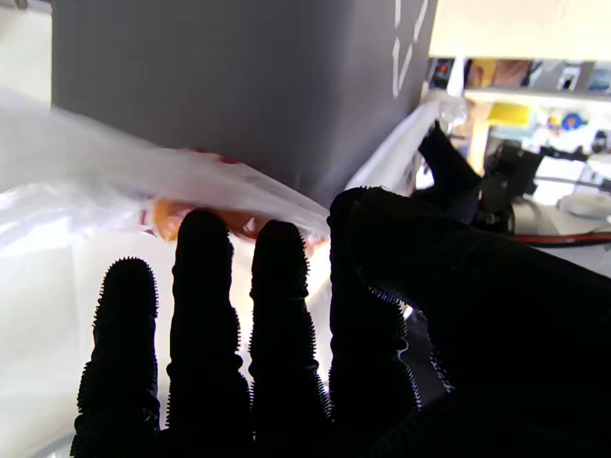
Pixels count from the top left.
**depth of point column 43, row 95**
It's roughly 361 mm from the lens.

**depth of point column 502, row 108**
It's roughly 1827 mm from the lens.

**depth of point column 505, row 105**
It's roughly 1806 mm from the lens.

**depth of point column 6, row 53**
It's roughly 333 mm from the lens.

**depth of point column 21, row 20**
It's roughly 337 mm from the lens.

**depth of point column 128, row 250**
It's roughly 478 mm from the lens.

